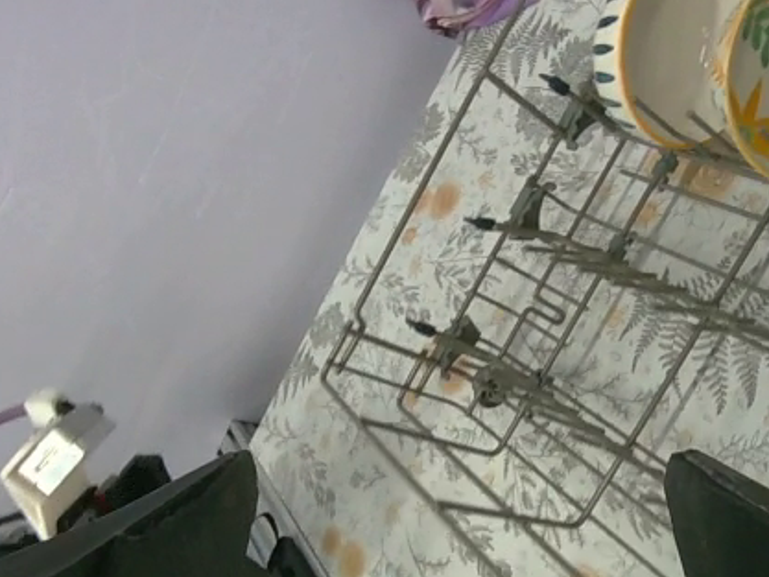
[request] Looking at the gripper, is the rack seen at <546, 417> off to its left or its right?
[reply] The answer is right.
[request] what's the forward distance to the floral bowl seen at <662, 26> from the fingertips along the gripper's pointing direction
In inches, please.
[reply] I'd say 12.9 inches.
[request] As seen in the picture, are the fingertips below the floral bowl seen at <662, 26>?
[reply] Yes.
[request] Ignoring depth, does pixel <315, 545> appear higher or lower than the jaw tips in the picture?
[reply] Pixel <315, 545> is lower in the picture.
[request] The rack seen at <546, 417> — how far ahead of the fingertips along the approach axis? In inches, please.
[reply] That'd be 9.2 inches.
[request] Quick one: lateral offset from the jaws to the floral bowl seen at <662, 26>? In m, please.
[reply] Estimate: 0.112 metres to the right.
